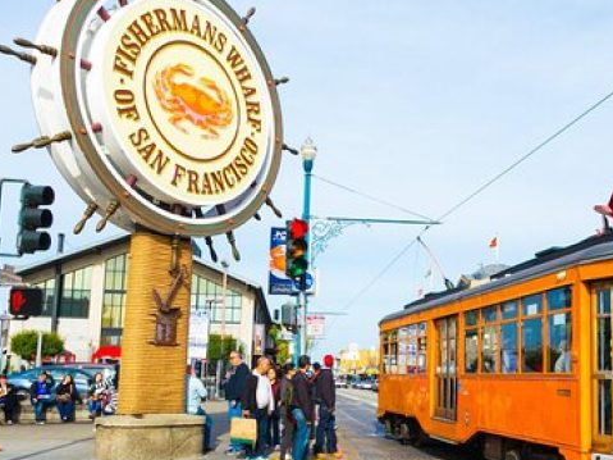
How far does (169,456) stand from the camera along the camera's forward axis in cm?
1396

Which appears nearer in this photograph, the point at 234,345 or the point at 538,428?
the point at 538,428

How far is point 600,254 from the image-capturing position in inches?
381

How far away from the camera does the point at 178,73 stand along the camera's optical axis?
1455 centimetres

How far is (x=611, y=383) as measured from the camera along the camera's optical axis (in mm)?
9400

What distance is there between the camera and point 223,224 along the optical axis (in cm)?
1536

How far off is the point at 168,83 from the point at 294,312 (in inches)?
273

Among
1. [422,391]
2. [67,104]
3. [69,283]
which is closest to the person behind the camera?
[67,104]

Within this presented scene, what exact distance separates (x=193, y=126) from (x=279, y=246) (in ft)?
20.6

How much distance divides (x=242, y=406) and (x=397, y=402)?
4.73 m

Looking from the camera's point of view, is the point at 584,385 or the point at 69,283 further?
the point at 69,283

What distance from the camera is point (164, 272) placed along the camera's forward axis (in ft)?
47.2

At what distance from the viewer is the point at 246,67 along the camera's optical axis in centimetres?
1575

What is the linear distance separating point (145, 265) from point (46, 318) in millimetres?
50107

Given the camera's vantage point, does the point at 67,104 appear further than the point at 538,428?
Yes

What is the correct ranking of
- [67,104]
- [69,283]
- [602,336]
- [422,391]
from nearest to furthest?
[602,336] < [67,104] < [422,391] < [69,283]

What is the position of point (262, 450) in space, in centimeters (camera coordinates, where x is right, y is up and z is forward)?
(-72, -368, 1493)

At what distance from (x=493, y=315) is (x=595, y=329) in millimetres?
3210

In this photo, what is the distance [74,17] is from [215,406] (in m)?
22.5

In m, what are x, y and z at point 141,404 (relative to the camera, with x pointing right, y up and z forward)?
(-2.54, -2.68, 13.88)

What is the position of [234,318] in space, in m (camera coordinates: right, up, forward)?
(-5.37, -6.63, 66.94)

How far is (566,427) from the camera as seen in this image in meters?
9.97

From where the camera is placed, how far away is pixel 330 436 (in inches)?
602
